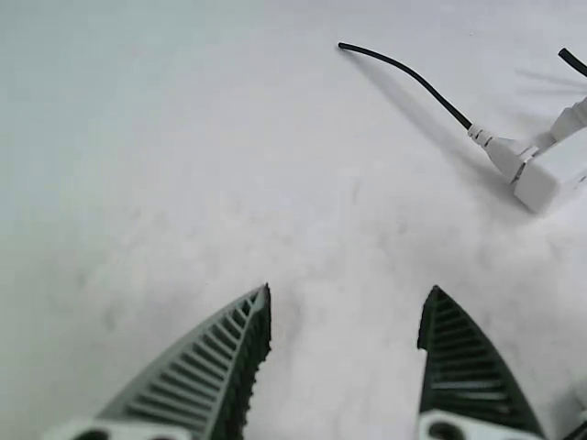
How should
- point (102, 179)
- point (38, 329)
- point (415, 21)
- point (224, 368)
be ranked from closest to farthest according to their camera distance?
point (224, 368) < point (38, 329) < point (102, 179) < point (415, 21)

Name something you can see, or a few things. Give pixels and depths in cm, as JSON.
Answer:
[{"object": "thin black lead", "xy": [429, 87], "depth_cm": 26.7}, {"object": "white block", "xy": [542, 173], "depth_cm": 20.7}]

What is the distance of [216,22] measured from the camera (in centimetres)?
34.5

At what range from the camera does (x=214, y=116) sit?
0.908 feet

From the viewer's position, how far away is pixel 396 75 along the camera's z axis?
0.298m

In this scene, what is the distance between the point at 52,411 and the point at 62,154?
154 millimetres

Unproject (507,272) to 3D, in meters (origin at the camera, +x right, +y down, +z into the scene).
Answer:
(0.105, 0.026, 0.206)

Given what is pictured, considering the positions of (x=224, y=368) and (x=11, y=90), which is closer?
(x=224, y=368)

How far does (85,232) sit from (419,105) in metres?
0.220

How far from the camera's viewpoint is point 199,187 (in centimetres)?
24.2

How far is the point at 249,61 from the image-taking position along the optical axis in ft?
1.025

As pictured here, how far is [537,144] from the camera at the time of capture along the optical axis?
0.839 ft

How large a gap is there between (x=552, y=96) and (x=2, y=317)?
0.349m

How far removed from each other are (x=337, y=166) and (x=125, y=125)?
0.142 m

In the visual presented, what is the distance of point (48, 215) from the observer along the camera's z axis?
0.758 ft

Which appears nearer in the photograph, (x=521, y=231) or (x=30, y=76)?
(x=521, y=231)

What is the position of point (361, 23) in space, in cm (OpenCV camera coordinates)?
(5.5, -16.1, 33.9)

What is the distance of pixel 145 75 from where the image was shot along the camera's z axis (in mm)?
304
